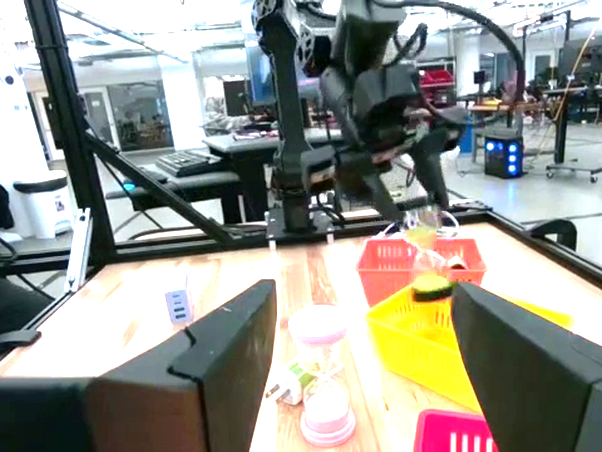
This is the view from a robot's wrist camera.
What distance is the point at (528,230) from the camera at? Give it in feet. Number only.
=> 2.1
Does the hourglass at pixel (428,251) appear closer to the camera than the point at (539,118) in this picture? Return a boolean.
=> True
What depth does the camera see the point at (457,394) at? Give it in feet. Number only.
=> 1.1
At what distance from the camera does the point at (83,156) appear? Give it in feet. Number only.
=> 2.3
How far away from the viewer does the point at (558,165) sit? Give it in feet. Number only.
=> 12.7
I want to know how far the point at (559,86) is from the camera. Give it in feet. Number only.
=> 12.4
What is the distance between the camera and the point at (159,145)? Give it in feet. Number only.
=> 13.8
